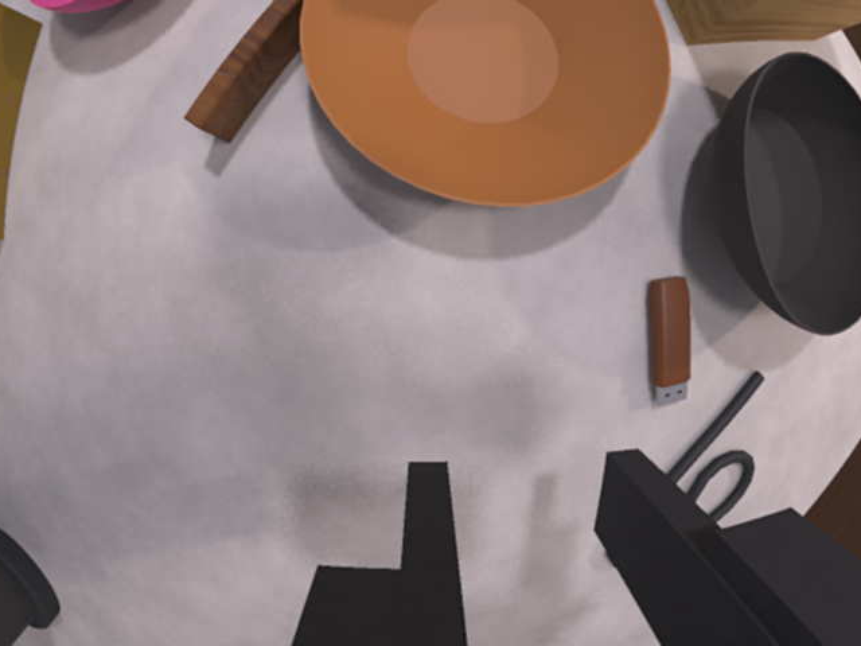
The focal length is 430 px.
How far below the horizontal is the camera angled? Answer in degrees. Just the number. 79
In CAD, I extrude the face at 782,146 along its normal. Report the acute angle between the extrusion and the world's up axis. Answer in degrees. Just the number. 0
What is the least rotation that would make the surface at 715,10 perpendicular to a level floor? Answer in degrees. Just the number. 0
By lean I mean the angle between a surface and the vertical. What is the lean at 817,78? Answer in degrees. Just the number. 12
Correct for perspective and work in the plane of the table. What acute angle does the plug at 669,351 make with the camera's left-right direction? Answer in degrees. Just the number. 81
